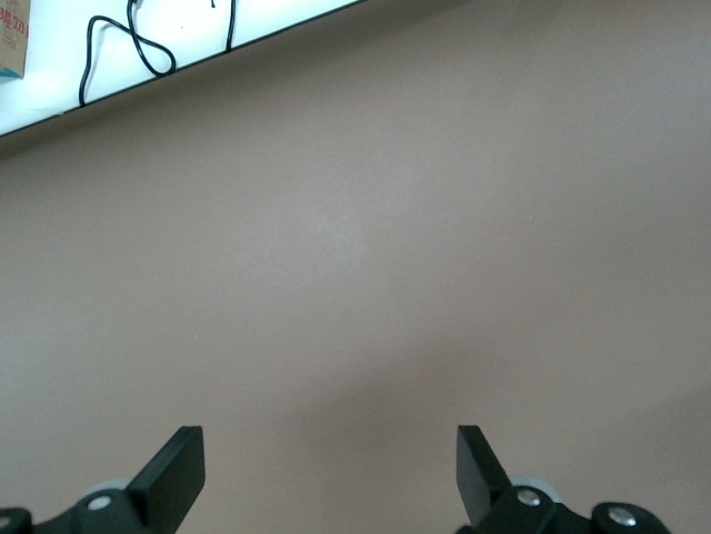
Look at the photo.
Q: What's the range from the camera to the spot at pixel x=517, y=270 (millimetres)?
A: Somewhere near 582 millimetres.
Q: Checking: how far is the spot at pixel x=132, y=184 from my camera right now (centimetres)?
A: Depth: 59.0 centimetres.
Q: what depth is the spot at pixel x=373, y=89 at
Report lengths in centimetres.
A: It's roughly 58.7 centimetres from the lens.
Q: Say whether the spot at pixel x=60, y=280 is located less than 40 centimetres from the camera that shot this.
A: nope
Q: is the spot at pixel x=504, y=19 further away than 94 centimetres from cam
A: nope
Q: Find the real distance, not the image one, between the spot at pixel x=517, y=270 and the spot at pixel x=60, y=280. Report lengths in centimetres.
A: Around 62.8 centimetres.
